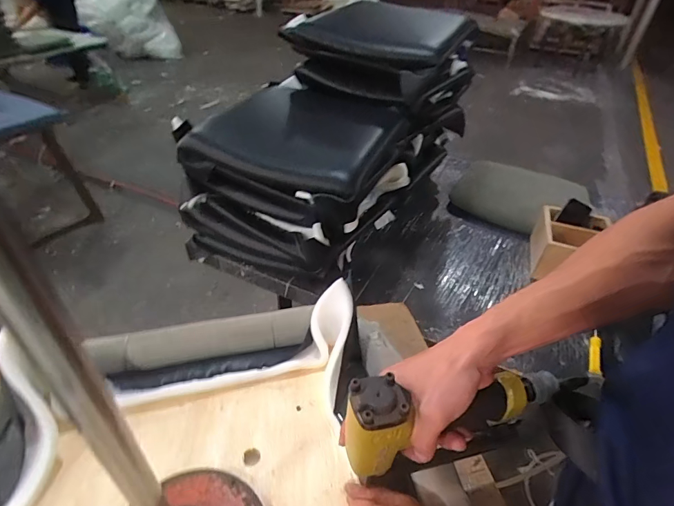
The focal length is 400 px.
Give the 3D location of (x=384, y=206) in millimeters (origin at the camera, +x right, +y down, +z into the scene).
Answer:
(135, -132, 1112)

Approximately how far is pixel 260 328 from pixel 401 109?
33.43 inches

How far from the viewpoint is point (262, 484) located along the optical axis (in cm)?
40.0

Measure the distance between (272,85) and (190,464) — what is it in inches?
44.23

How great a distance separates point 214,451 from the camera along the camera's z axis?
42.9cm

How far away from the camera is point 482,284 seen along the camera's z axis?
1176 mm

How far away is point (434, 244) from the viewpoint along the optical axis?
1316 millimetres

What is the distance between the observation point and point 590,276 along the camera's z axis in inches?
13.29

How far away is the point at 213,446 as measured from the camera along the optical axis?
0.434 m

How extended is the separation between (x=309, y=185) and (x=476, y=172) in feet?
2.730

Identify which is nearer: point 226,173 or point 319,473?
point 319,473

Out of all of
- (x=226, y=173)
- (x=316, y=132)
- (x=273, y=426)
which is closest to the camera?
(x=273, y=426)

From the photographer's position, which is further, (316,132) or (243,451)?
(316,132)

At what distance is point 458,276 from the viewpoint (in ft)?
3.922

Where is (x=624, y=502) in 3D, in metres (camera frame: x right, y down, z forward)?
(0.192, 0.167, 0.266)

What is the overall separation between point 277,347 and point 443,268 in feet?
2.544

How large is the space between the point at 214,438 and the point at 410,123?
37.87 inches

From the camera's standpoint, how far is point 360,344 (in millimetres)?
532

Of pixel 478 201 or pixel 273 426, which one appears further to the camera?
pixel 478 201

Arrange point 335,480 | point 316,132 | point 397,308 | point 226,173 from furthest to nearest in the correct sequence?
point 316,132
point 226,173
point 397,308
point 335,480

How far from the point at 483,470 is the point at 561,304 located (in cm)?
25.1

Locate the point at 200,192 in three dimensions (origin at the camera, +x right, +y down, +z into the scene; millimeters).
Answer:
(-376, -168, 1090)

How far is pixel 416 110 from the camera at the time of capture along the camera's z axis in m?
1.148
